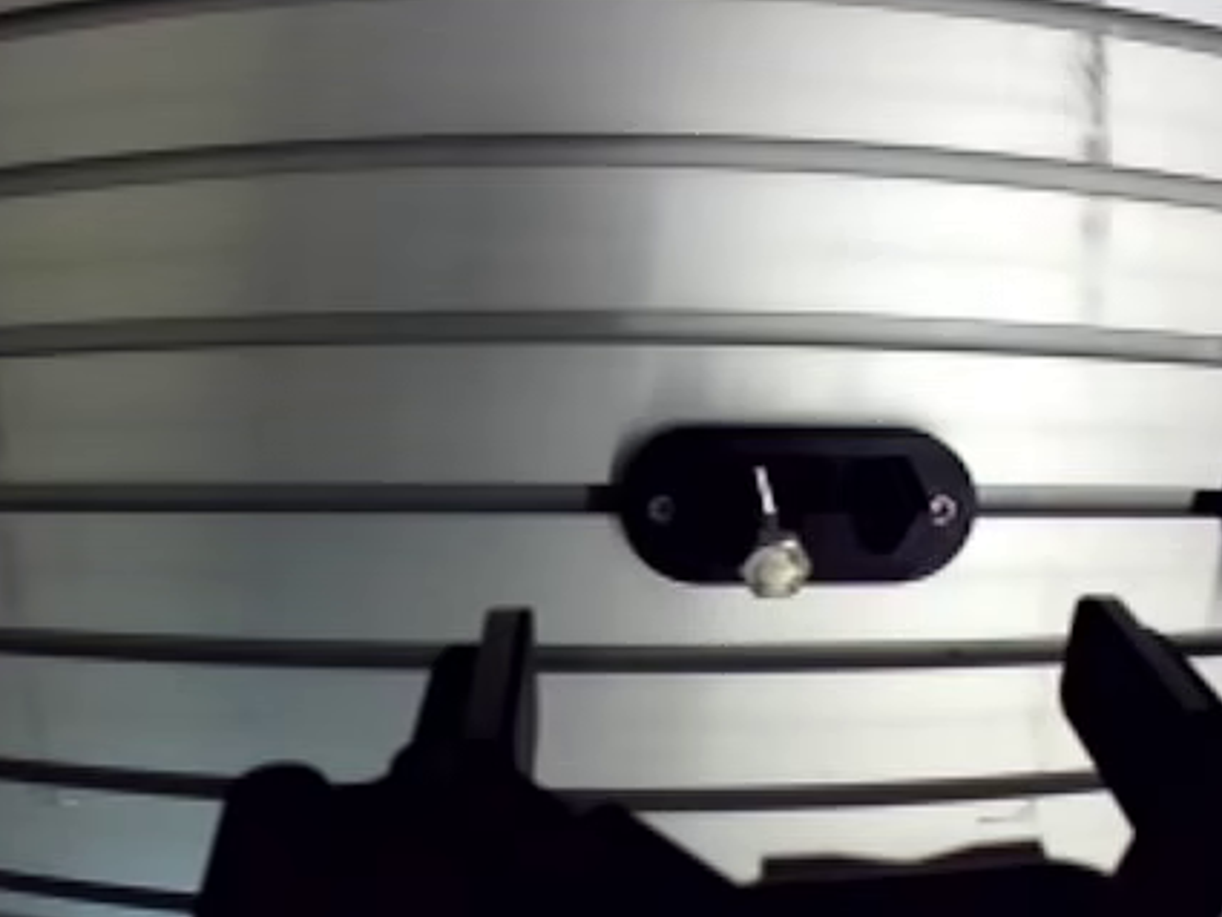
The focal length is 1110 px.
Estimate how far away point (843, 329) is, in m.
0.314
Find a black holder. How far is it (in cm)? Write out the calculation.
Location: (881, 504)
Opposite edges: (611, 511), (976, 511)
Size in the image = 976 - 611 = 365 px
Actual size ≈ 10.7 cm
Depth = focal length * actual size / size in the image = 1110 * 10.7 / 365 = 32.5 cm
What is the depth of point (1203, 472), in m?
0.322
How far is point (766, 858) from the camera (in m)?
0.353
